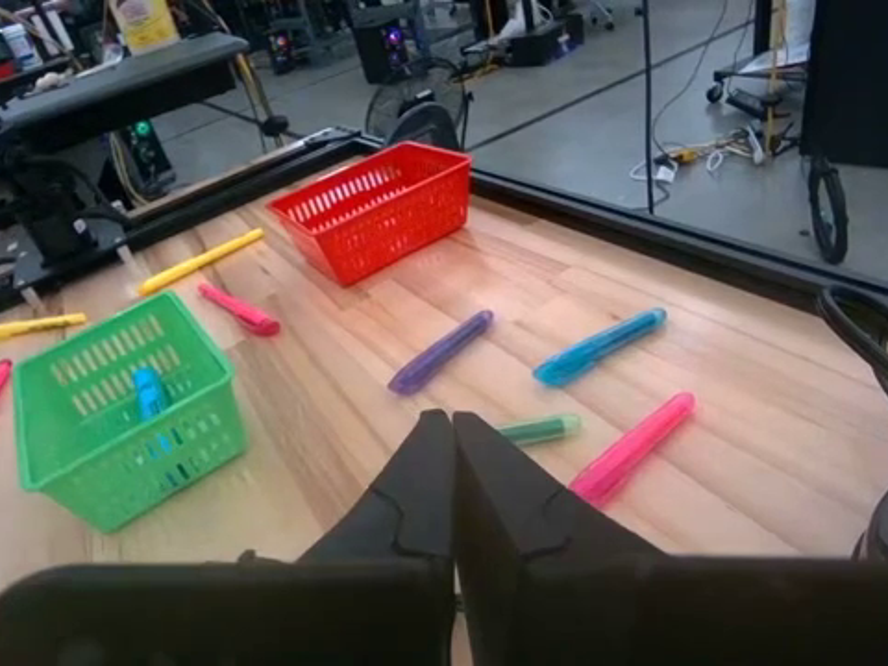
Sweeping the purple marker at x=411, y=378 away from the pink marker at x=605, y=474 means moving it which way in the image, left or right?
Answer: left
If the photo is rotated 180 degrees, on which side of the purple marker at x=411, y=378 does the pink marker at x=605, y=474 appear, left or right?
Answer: left
